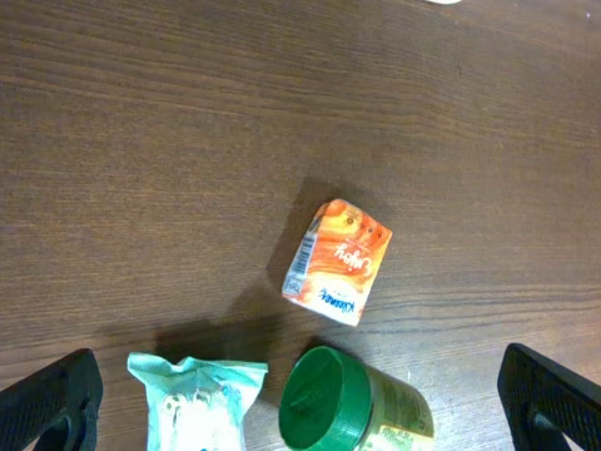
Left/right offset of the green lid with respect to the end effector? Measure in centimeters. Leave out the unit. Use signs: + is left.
-1.4
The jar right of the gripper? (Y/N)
Y
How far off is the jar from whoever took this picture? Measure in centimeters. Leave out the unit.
23.2
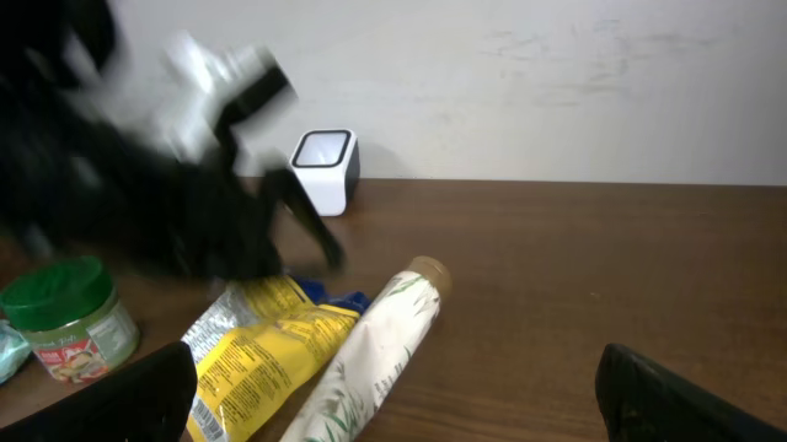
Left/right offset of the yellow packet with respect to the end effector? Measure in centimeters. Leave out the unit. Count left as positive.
9.2
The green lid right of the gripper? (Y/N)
N
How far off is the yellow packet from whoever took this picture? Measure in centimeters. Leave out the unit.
29.4
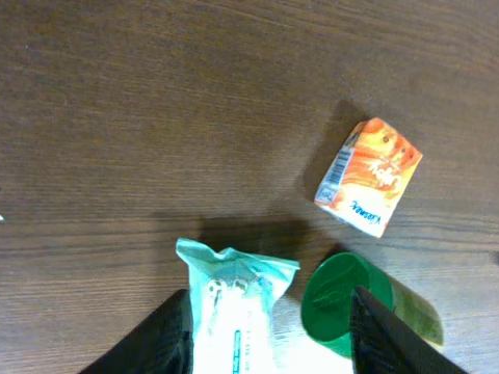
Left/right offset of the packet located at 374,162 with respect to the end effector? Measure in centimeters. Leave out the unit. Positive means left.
-7.3
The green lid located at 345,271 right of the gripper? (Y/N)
Y
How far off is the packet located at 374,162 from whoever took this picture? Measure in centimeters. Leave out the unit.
24.2
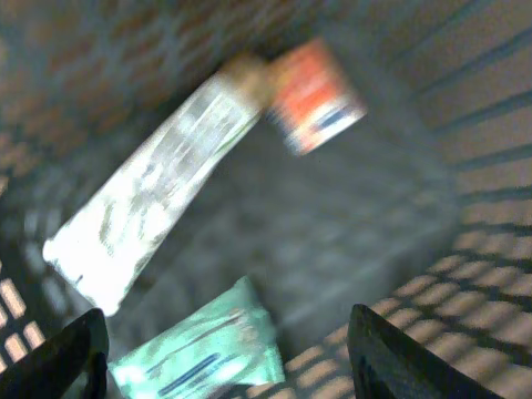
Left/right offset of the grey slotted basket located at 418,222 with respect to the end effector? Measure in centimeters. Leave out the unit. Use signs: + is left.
-16.9
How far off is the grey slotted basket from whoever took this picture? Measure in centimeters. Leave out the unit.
32.2
